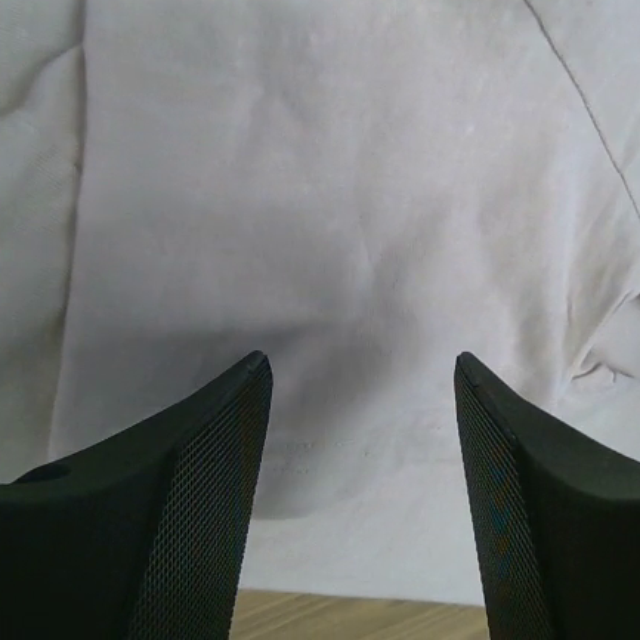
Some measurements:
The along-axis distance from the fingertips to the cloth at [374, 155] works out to 5.7 cm.
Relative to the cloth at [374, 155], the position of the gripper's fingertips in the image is lower.
